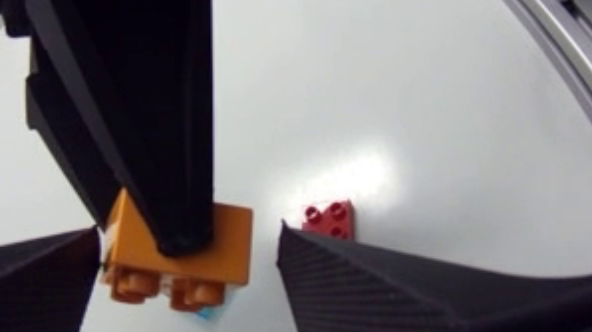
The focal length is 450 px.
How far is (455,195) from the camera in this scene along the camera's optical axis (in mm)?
264

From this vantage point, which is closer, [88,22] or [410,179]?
[88,22]

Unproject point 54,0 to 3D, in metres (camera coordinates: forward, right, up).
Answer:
(0.083, -0.051, 0.036)

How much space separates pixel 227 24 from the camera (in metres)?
0.426

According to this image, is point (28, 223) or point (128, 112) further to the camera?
point (28, 223)

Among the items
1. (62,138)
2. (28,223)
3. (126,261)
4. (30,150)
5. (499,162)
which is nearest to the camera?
(126,261)

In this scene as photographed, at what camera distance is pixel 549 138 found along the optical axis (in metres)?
0.256

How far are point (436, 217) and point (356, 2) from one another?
206 mm

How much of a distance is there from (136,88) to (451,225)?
21.3cm

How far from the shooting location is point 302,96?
347 millimetres

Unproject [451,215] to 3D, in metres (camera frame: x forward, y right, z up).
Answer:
(0.259, 0.095, -0.031)

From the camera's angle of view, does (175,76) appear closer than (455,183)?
Yes

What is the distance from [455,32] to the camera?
1.053 feet

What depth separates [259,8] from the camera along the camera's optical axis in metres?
0.421

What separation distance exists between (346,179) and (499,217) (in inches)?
4.09

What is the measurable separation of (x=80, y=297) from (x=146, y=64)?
0.206 ft

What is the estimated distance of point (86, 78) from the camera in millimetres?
86

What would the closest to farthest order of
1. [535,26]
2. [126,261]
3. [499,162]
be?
[126,261] → [499,162] → [535,26]

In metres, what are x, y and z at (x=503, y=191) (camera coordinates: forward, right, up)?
(0.253, 0.127, -0.018)

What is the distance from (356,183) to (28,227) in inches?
12.53

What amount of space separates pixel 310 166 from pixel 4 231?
1.078 feet

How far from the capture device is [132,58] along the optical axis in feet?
0.316

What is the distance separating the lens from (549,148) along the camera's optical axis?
0.253 m
